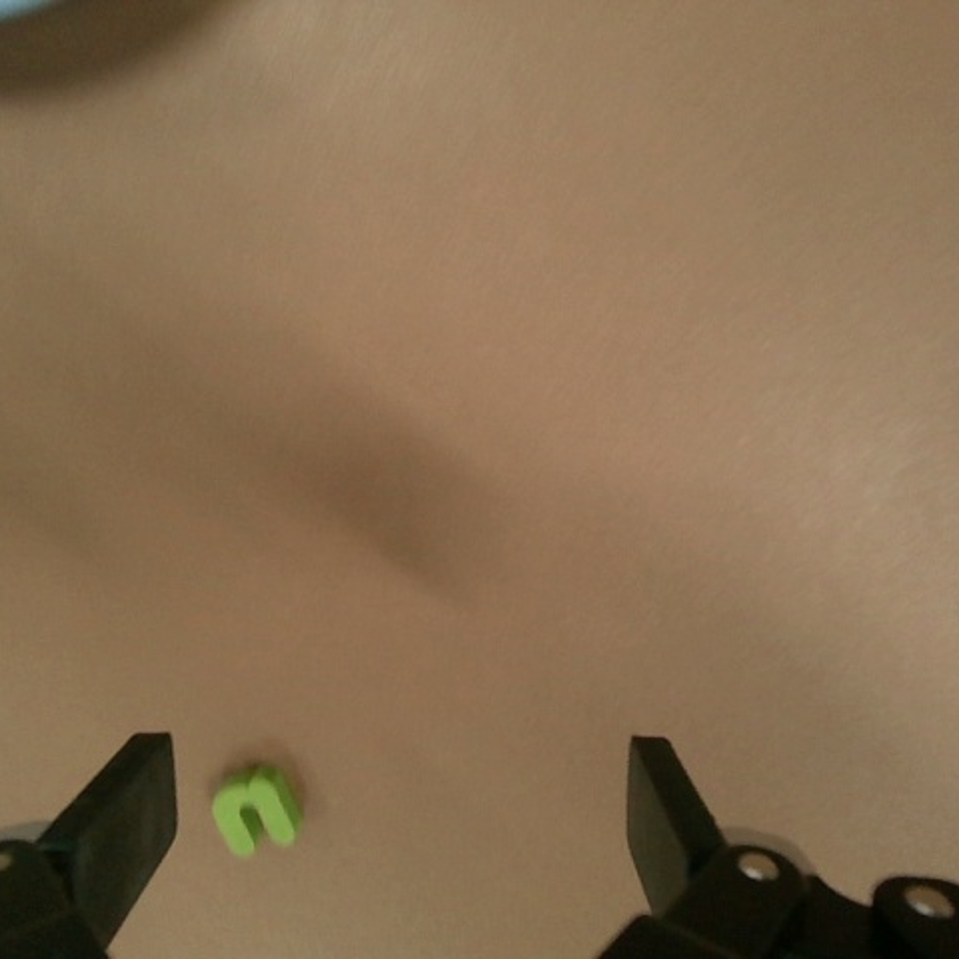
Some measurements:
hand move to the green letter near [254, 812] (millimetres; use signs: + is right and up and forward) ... (-51, -46, +73)
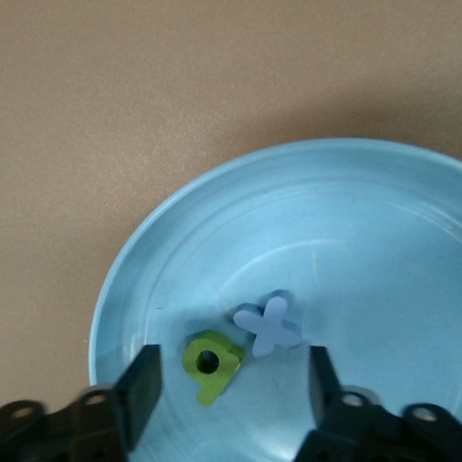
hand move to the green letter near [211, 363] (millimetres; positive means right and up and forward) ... (-11, +3, +6)
